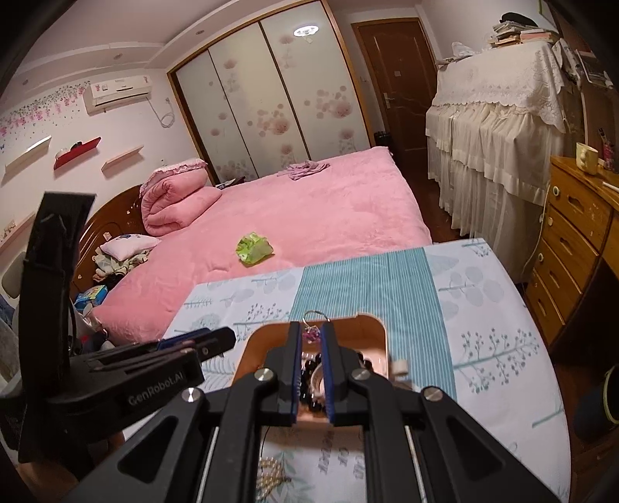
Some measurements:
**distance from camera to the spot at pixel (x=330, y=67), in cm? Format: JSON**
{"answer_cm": 178.4}

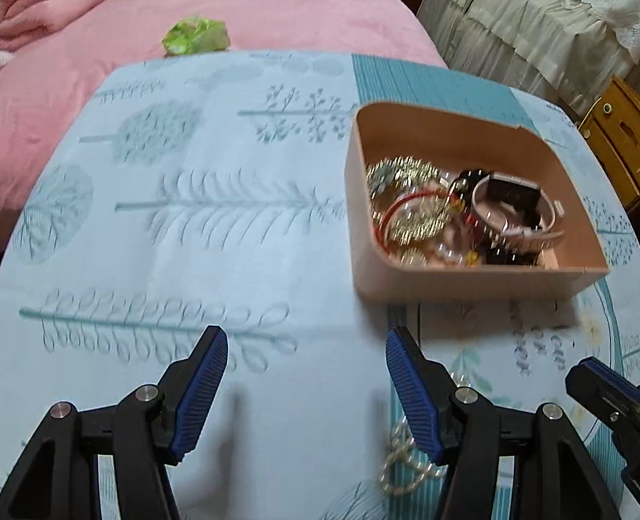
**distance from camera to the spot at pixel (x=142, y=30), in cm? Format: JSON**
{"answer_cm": 60.9}

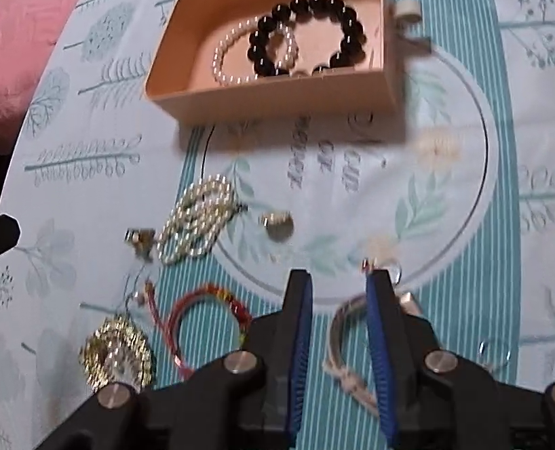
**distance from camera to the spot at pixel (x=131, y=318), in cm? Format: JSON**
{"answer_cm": 28.8}

